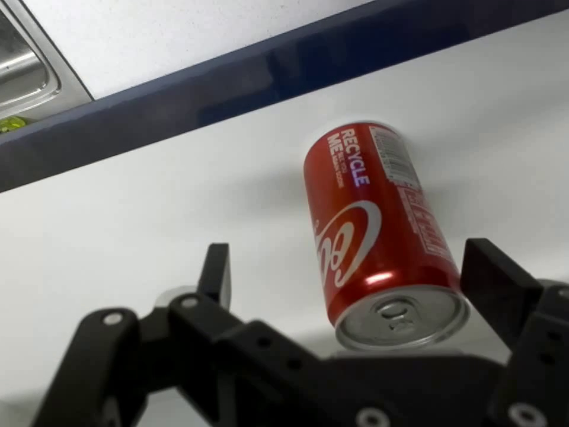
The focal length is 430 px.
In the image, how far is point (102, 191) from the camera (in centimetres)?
24.9

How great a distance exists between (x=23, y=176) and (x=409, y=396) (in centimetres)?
24.7

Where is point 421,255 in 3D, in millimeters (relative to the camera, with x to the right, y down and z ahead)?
(53, 16, 173)

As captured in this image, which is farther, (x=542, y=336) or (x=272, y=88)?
(x=272, y=88)

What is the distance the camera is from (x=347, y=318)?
6.97 inches

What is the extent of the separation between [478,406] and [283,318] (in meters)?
0.289

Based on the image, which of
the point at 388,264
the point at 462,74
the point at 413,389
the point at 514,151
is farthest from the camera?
the point at 514,151

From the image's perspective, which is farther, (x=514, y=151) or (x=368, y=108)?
(x=514, y=151)

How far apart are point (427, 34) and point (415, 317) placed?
138 mm

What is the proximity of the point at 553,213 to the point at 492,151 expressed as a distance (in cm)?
8.3

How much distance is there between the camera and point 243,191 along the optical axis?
0.847 ft

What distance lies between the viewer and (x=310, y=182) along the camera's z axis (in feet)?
0.748

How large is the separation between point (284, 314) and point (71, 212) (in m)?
0.184

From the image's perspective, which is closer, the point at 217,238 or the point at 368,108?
the point at 368,108

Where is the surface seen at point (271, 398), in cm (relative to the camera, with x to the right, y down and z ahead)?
(-0.3, 3.4, 8.1)

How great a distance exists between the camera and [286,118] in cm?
22.6

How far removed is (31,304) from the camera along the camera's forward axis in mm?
321

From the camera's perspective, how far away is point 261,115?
0.224 meters

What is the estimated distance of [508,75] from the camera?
8.76 inches

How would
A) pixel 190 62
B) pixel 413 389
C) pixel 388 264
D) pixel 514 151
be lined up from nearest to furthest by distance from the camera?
pixel 413 389 < pixel 388 264 < pixel 514 151 < pixel 190 62

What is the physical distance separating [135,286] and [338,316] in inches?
7.55

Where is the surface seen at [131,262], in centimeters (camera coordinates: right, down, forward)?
(-10.6, 3.4, 29.5)

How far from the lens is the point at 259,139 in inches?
9.20
